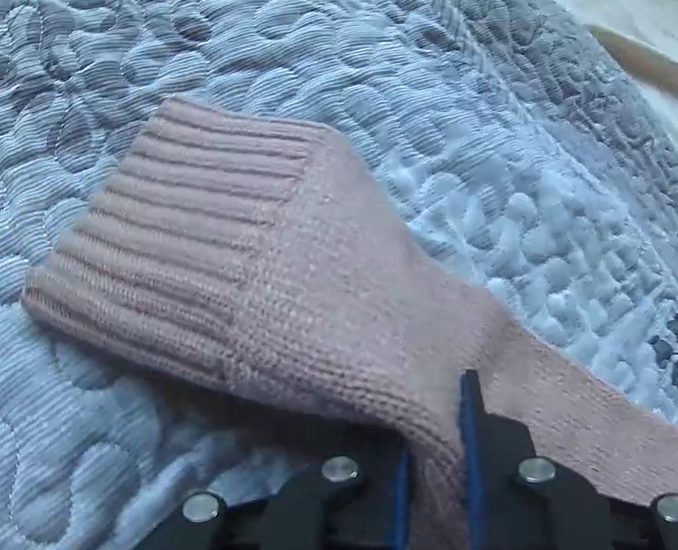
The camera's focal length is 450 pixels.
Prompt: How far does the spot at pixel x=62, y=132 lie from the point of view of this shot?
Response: 5.7 inches.

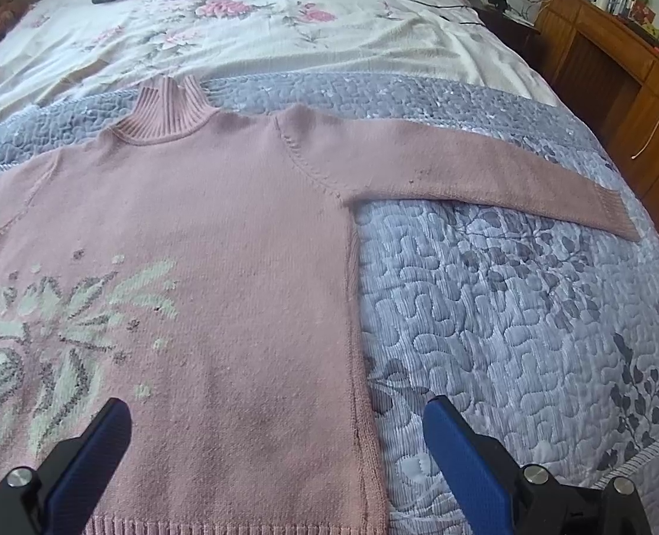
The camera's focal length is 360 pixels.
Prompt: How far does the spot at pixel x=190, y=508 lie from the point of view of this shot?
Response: 8.0 inches.

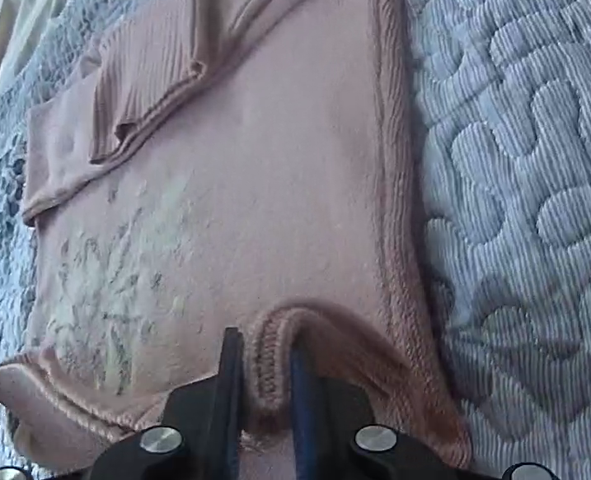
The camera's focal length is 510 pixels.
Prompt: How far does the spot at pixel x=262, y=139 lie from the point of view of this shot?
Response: 10.6 inches.

